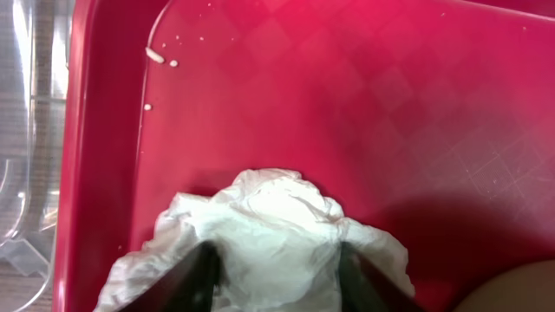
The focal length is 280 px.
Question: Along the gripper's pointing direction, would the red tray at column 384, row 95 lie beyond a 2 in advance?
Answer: nope

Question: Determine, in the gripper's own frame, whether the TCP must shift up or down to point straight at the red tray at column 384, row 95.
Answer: up

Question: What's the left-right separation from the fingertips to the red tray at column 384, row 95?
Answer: right: 3.9 cm

